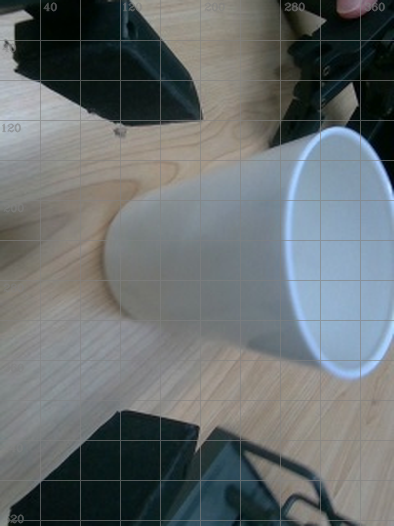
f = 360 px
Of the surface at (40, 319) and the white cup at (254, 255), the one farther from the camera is the surface at (40, 319).
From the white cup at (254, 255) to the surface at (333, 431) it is 26.1 centimeters.
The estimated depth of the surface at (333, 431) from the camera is 29.3 centimeters.
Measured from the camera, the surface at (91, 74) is 6.6 centimeters away.
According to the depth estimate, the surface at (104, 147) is 16.3 centimeters from the camera.
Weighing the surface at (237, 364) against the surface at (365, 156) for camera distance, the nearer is the surface at (365, 156).
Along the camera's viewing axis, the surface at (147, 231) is 13.4 centimeters out.
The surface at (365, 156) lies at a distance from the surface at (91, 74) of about 9.1 centimeters.
